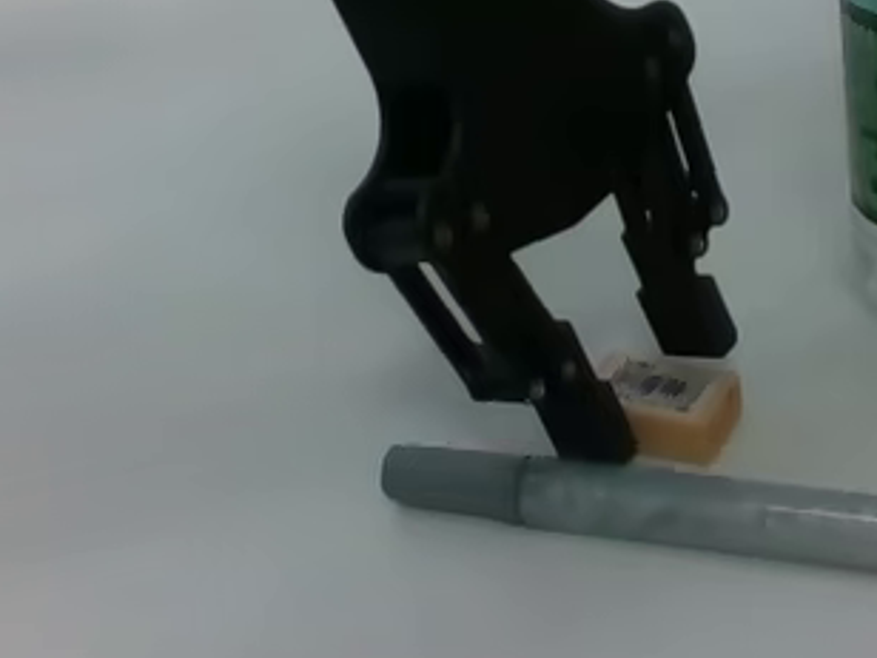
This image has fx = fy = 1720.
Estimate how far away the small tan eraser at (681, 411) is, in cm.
39.6
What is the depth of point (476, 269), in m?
0.336
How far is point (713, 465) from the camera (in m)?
0.382
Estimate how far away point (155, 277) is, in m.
0.500
